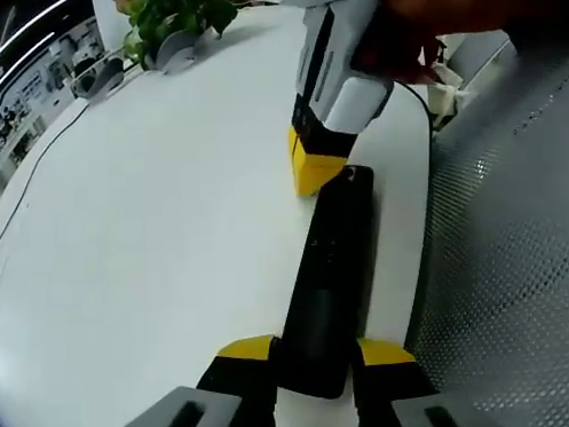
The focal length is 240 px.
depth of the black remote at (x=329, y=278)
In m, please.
0.129 metres.
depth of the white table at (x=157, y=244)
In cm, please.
17.1 centimetres.
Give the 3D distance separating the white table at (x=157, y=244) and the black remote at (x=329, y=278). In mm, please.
133 millimetres.
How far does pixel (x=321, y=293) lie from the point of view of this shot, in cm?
12.5 centimetres.
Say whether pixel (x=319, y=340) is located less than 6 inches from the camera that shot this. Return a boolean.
True
